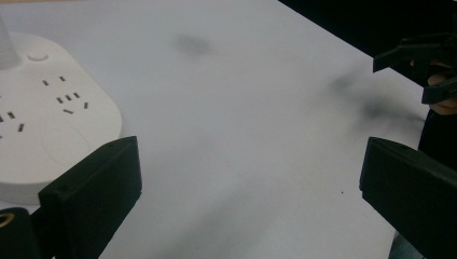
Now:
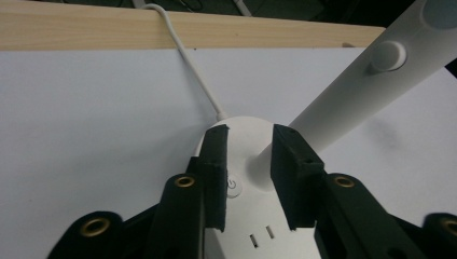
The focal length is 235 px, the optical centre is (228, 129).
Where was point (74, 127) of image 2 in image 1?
out of view
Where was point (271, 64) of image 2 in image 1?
[72, 11]
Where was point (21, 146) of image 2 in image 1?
out of view
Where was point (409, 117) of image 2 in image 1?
[227, 32]
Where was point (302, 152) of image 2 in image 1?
on the gripper
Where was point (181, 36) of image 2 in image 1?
out of view
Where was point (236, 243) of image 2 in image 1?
out of view
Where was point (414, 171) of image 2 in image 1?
[221, 64]
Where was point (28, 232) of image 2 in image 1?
out of view
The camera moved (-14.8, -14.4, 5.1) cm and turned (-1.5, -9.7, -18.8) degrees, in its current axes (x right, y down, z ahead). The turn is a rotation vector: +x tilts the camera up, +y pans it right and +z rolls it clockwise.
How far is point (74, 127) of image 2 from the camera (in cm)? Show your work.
Same point in image 1: out of view, so can't triangulate
Depth ~ 16.9 cm
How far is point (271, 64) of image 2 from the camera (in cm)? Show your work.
Same point in image 1: (72, 11)
Lens distortion: small
With the camera's turn undone = (72, 11) rotated by (1.5, 9.7, 18.8) degrees = (164, -23)
Shift in x = 164 - 271 = -107 px
Pixels from centre = 164 - 228 = -64 px
Depth = (focal length * move right - pixels from centre * move ahead) / shift = (235 * (-14.8) - (-64) * 5.1) / (-107) = (-3478 - (-326.4)) / (-107) = -3151.6 / (-107) = 29.5 cm
